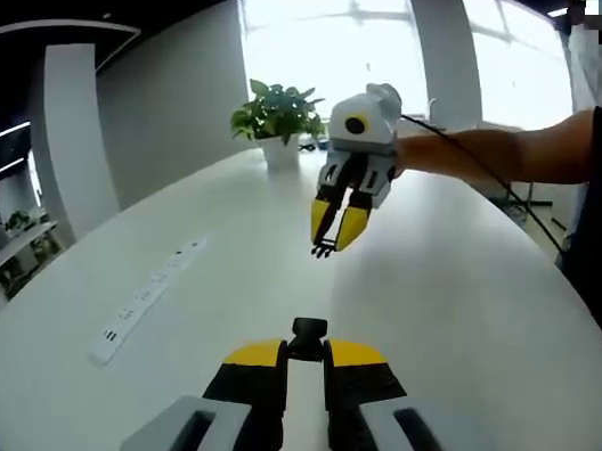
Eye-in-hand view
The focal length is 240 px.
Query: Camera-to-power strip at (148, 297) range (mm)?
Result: Its depth is about 283 millimetres.
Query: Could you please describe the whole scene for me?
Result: A person's arm reaches in from the right, holding a white, yellow and black gripper device over a large white table. A leafy potted plant stands at the far end and a white power strip lies on the left, with bright windows behind. The yellow and black fingers of the camera's own gripper are visible at the bottom.
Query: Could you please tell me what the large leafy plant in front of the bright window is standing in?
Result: The leafy plant is standing in a white pot.
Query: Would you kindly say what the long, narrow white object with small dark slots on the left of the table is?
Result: A white power strip
